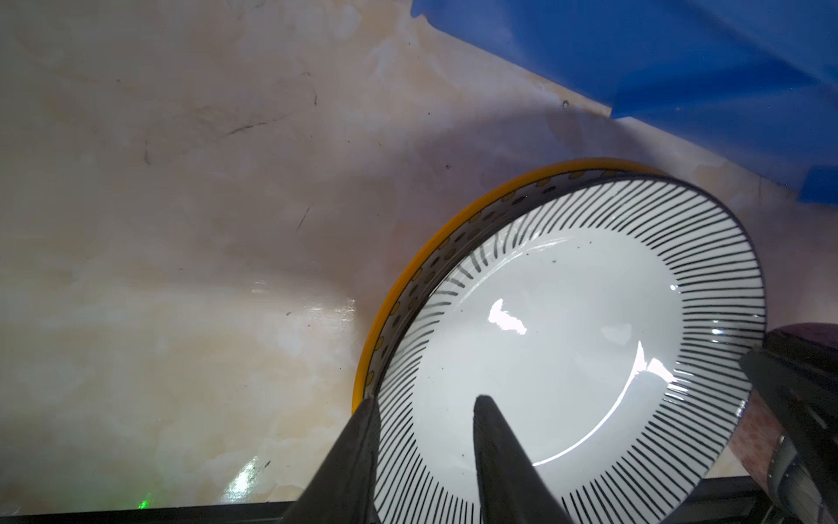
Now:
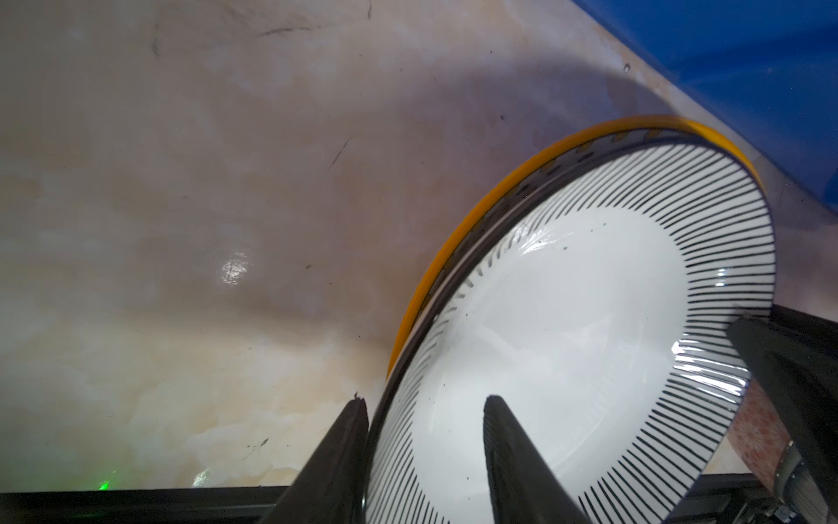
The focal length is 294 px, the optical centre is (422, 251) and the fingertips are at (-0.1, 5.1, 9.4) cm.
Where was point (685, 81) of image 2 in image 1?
[617, 114]
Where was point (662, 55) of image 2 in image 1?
[593, 93]
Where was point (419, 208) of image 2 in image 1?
[381, 253]
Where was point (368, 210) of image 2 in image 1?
[334, 260]
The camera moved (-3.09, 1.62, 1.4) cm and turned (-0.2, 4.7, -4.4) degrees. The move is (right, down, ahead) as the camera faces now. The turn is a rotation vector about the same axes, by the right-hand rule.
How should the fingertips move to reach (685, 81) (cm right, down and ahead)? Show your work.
Match in image 1: (617, 114)
Lens distortion: small
Without the rotation = (617, 114) rotated by (0.2, -4.7, 4.4) degrees = (594, 133)
Shift in x = 594 − 685 = -91 px
Pixels from centre = 594 − 422 = 172 px
Depth = (focal length × move right − pixels from centre × move ahead) ÷ shift = (294 × (-3.09) − 172 × 1.4) ÷ (-91) = (-908.46 − 240.8) ÷ (-91) = -1149.26 ÷ (-91) = 12.6 cm
Right of the camera ≈ 11.3 cm
Down from the camera ≈ -6.8 cm
Offset = (right, down, depth) − fingertips = (11.3, -6.8, 12.6) − (-0.1, 5.1, 9.4) = (11.4, -11.9, 3.2) cm
If I closed now, would that point be between the fingertips? no
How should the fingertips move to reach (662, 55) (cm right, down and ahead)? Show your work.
Match in image 1: (593, 93)
Lens distortion: small
Without the rotation = (593, 93) rotated by (0.2, -4.7, 4.4) degrees = (573, 111)
Shift in x = 573 − 662 = -89 px
Pixels from centre = 573 − 422 = 151 px
Depth = (focal length × move right − pixels from centre × move ahead) ÷ shift = (294 × (-3.09) − 151 × 1.4) ÷ (-89) = (-908.46 − 211.4) ÷ (-89) = -1119.86 ÷ (-89) = 12.6 cm
Right of the camera ≈ 10.4 cm
Down from the camera ≈ -7.9 cm
Offset = (right, down, depth) − fingertips = (10.4, -7.9, 12.6) − (-0.1, 5.1, 9.4) = (10.5, -13.0, 3.2) cm
If I closed now, would that point be between the fingertips? no
